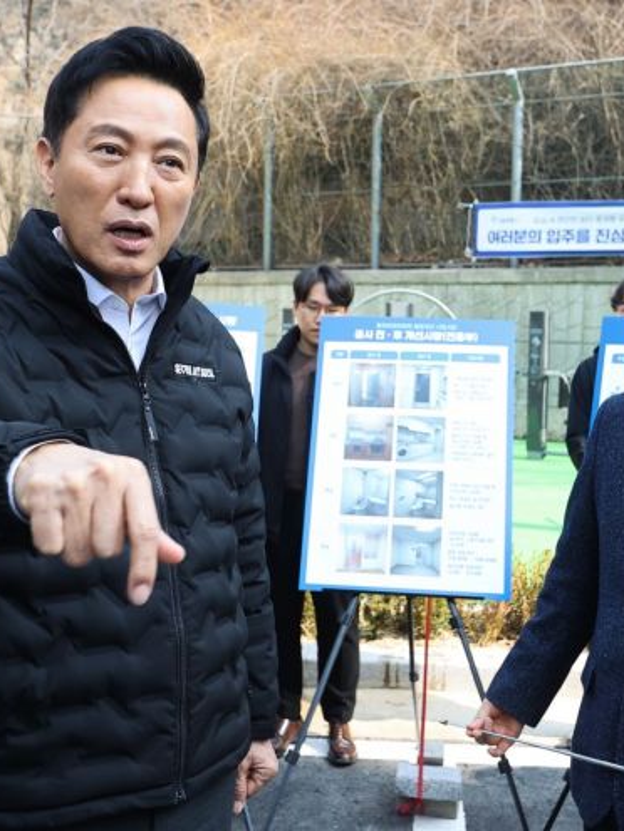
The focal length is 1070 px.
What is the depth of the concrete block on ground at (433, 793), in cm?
417.6
